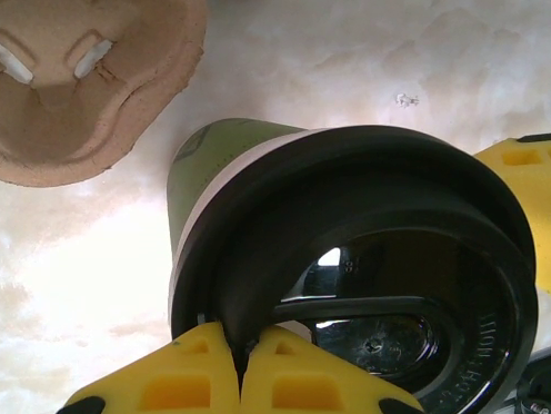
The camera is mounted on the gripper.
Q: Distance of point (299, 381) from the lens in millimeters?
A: 74 mm
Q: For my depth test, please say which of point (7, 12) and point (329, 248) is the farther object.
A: Point (7, 12)
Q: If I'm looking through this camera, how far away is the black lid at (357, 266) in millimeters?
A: 93 mm
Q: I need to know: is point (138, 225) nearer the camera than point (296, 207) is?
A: No
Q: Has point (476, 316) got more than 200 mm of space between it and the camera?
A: No
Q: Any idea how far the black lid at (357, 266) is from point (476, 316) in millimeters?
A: 31 mm
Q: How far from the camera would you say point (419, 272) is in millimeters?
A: 95 mm
